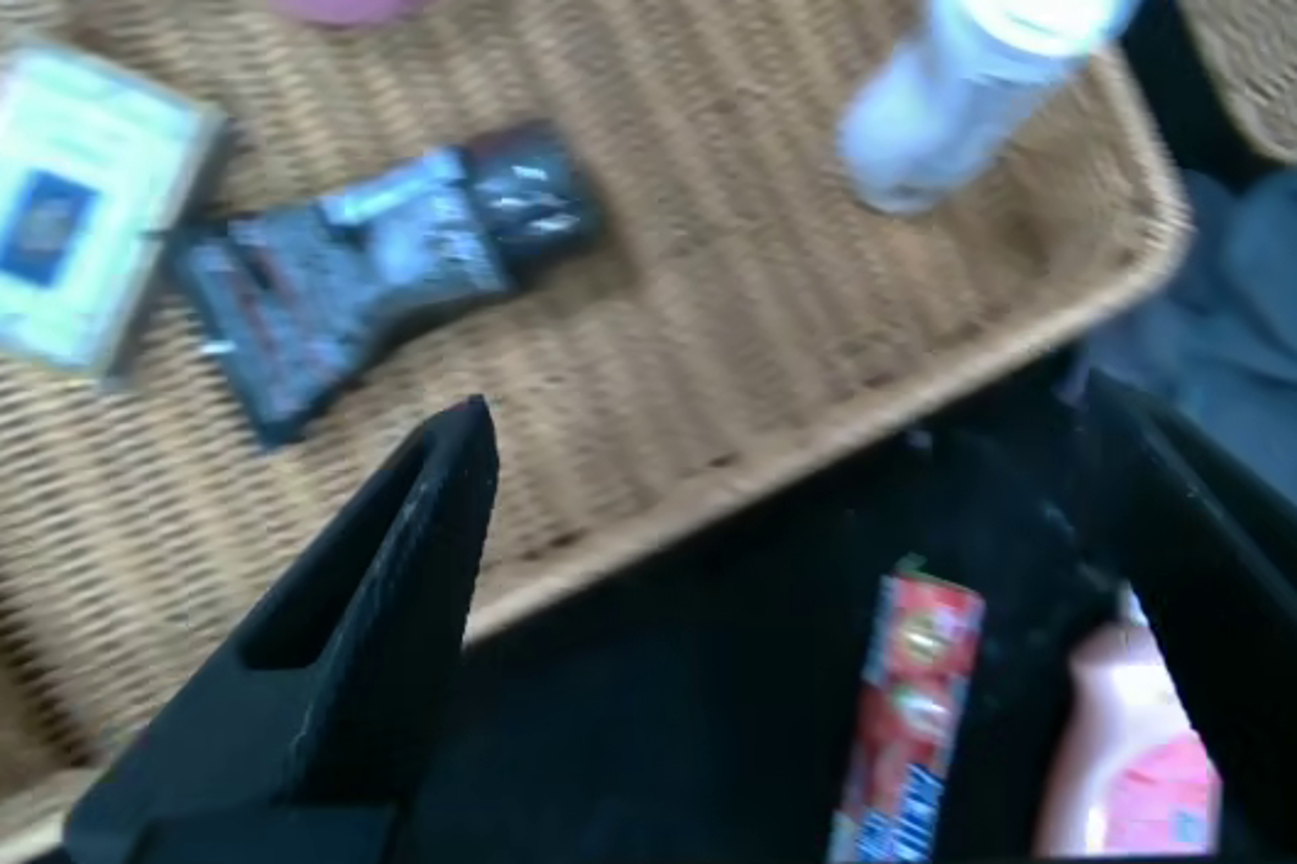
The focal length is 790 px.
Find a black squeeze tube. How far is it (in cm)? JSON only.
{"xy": [385, 245], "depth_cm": 23.6}
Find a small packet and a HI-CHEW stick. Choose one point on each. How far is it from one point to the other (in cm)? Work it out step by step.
Small packet: at (64, 209), depth ~ 24.1 cm
HI-CHEW stick: at (916, 720), depth ~ 26.9 cm
Difference across the image ~ 31.7 cm
Depth difference = 26.9 - 24.1 = 2.8 cm
Straight-line distance = sqrt(difference across the image**2 + depth difference**2) = sqrt(31.7**2 + 2.8**2) = 31.8 cm
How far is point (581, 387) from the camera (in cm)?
27.7
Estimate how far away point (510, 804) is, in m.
0.27
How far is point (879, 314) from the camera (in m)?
0.29
